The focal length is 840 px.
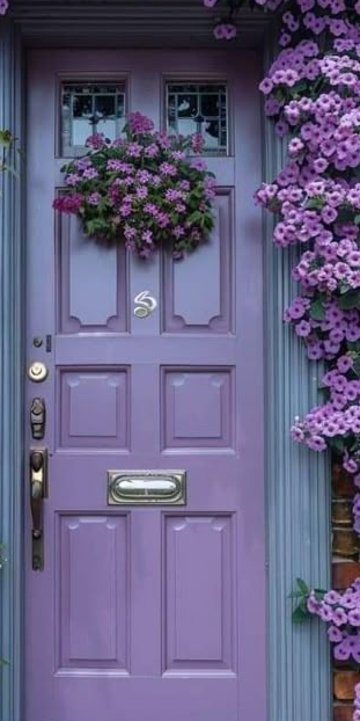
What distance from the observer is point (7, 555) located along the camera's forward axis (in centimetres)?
251

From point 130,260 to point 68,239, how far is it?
0.21 metres

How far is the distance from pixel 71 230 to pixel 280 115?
74 centimetres

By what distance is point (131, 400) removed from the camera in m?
2.67

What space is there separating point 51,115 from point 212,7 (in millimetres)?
608

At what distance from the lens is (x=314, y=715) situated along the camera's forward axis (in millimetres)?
2522

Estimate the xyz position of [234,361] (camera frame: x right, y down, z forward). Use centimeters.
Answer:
(17, 0, 269)

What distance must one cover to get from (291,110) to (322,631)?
1.53 metres

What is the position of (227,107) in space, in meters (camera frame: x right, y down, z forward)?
(0.16, -0.83, 2.74)

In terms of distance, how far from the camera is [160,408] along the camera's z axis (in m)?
2.67

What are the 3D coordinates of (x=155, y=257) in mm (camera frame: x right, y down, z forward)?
(-78, -330, 2684)

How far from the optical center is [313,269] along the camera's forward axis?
94.3 inches

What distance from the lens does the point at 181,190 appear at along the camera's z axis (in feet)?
8.47

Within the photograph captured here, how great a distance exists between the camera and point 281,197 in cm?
244

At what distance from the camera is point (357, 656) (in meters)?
2.43

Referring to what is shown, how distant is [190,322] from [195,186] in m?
0.43

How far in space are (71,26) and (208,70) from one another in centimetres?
46

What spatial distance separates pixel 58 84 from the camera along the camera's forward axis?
2714mm
